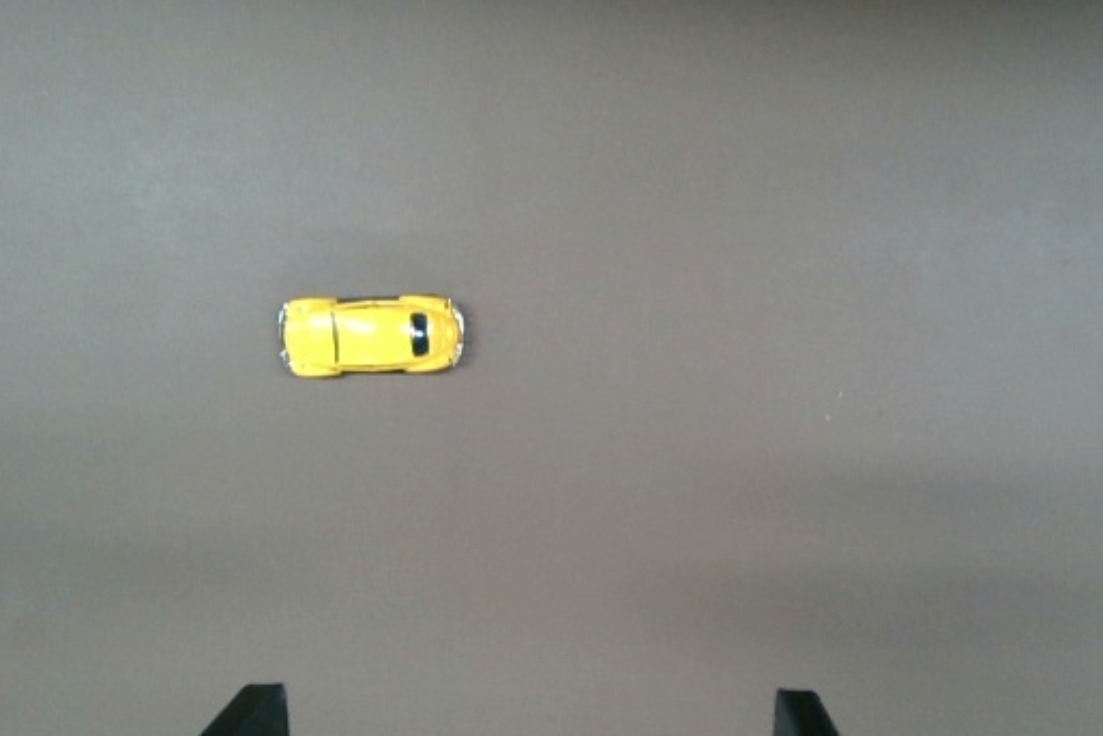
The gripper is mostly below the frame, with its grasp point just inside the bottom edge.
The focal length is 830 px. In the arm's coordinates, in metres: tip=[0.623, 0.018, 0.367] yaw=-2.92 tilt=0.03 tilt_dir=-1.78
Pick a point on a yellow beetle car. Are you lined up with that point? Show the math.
Yellow beetle car: pixel (385, 333)
Spot straight below the gripper: (564, 448)
Gap right in the picture: about -0.102 m
Gap up in the picture: about 0.073 m
Picture right, in the arm's axes = (cos(yaw), sin(yaw)) = (cos(-2.92), sin(-2.92)) = (-0.976, -0.220)
Picture up, in the arm's axes = (-sin(yaw), cos(yaw)) = (0.220, -0.976)
Move = gap right * picture right + gap up * picture up = -0.102 * (-0.976, -0.220) + 0.073 * (0.220, -0.976) = (0.116, -0.049) m
Target = tip + move = (0.623, 0.018) + (0.116, -0.049) = (0.739, -0.031) m
Distance to move = sqrt(0.116^2 + (-0.049)^2) = 0.126 m
Lined up (within 0.02 m)? 0.126 >= 0.02, so no
